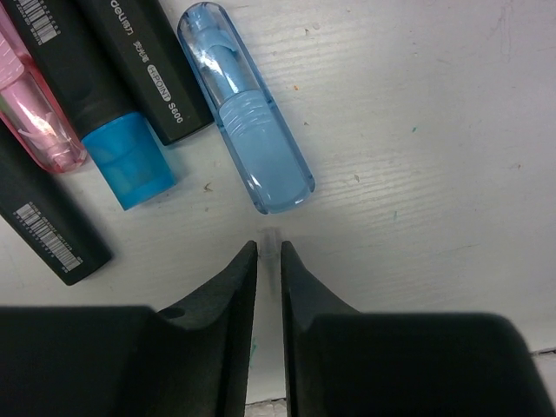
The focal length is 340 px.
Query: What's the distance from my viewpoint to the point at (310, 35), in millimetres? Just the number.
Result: 137
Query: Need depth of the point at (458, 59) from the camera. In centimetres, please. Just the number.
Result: 13.9
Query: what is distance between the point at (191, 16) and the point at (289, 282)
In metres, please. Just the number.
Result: 0.106
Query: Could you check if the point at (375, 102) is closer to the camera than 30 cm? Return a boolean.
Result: true
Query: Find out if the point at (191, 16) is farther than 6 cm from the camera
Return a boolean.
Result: true
